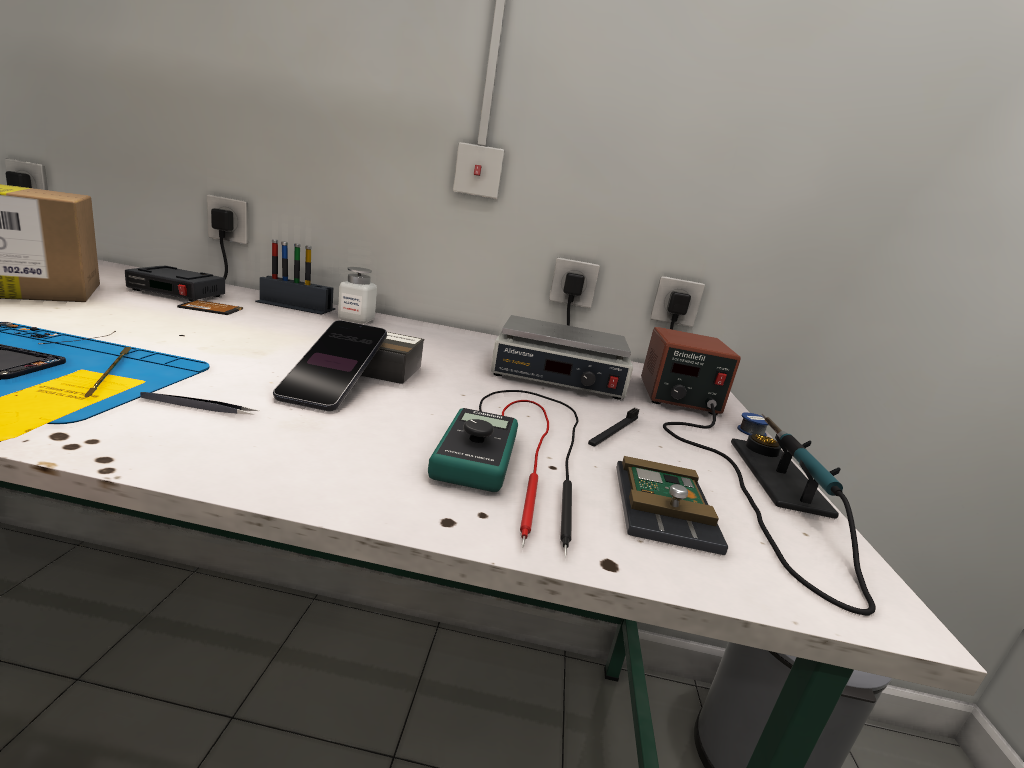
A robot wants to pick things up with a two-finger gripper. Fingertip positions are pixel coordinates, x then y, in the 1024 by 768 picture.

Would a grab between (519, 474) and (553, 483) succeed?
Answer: No

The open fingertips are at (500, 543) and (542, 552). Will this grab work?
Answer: No

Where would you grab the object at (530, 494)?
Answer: [[512, 504], [544, 511]]

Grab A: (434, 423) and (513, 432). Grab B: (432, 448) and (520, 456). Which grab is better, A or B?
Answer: B

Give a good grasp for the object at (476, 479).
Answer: [[434, 443], [520, 460]]

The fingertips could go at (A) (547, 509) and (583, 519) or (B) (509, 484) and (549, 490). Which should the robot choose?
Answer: A

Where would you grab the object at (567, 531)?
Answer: [[548, 512], [582, 518]]

